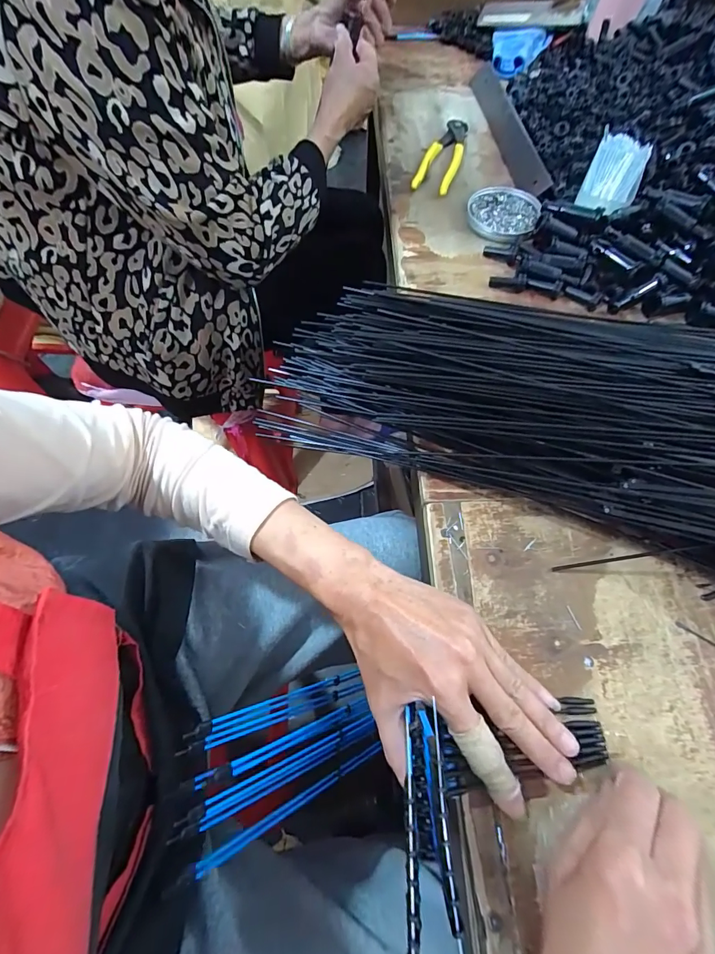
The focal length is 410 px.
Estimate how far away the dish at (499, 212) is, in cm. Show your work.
Opposite edges: (467, 215), (541, 215)
True size across the line of sight ≈ 9.3 cm
Size in the image = 541 − 467 = 74 px
Depth = focal length × true size / size in the image = 410 × 9.3 / 74 = 51.5 cm
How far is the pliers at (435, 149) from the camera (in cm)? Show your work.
Opposite edges: (451, 120), (416, 189)
True size across the line of sight ≈ 10.7 cm
Size in the image = √((451 − 416)² + (189 − 120)²) = 77 px
Depth = focal length × true size / size in the image = 410 × 10.7 / 77 = 57.0 cm
